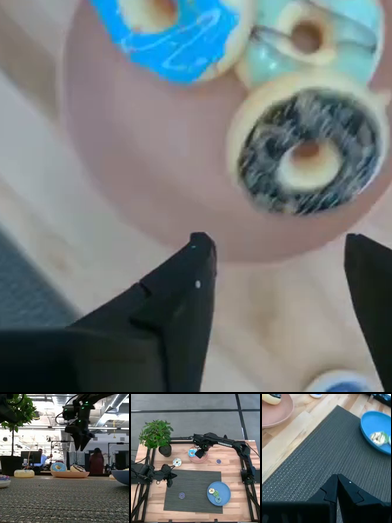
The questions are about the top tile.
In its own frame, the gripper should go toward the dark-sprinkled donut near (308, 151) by 0.7 inches to the right and 0.2 inches up.
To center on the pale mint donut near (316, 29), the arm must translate right.
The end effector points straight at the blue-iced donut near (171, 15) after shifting 1.8 inches to the left and 2.6 inches up.
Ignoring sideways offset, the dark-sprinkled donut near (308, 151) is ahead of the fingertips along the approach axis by 3.1 inches.
